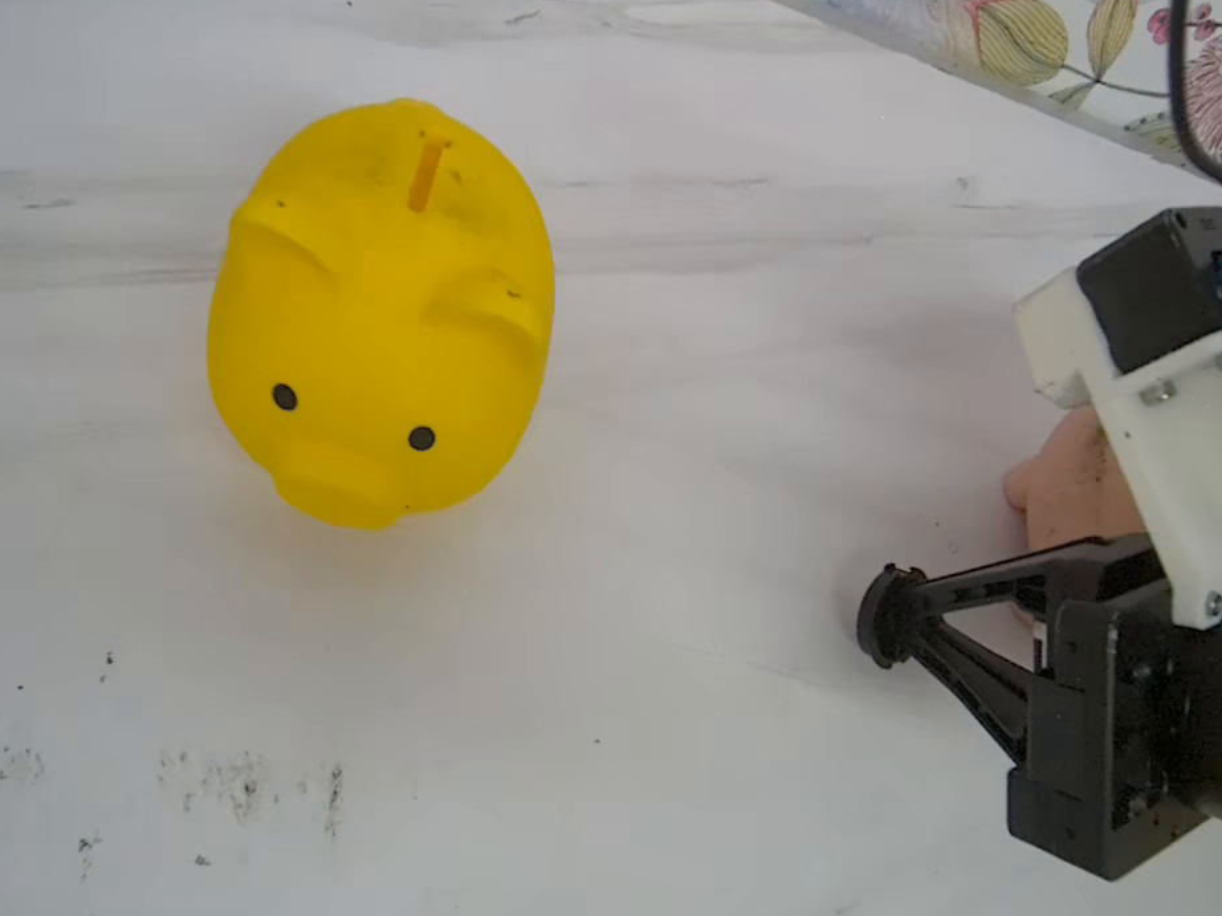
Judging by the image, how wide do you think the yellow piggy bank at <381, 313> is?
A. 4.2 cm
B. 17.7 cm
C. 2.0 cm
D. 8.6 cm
D.
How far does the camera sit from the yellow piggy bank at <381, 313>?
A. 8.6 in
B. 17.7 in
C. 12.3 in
A.
